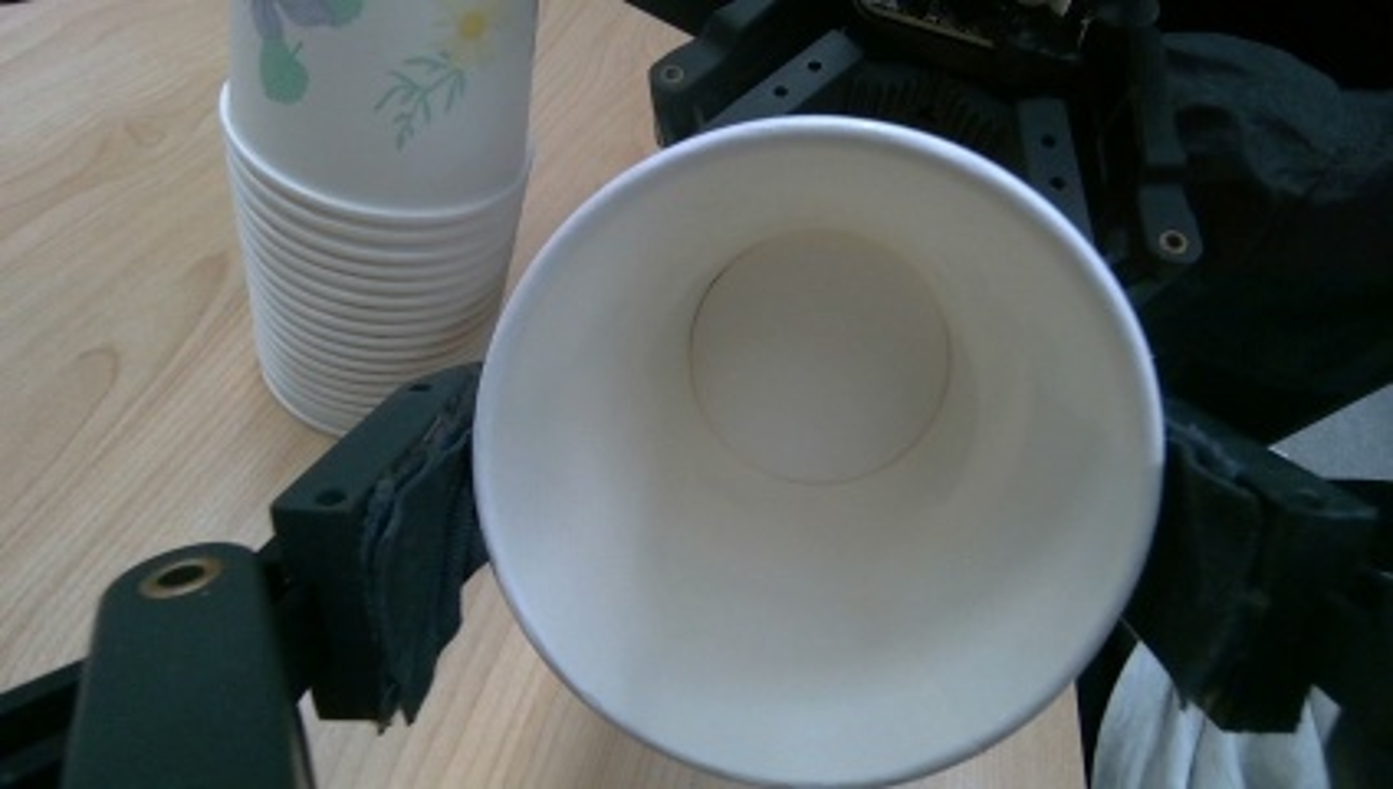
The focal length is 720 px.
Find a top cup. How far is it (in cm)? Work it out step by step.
Location: (379, 90)
Edges: (231, 105), (527, 105)
Size in pixels = 527 - 231 = 296 px
True size ≈ 6.2 cm
Distance = focal length × true size / size in pixels = 720 × 6.2 / 296 = 15.1 cm
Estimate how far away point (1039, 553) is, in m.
0.082
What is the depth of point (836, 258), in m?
0.117
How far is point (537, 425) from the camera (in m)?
0.085
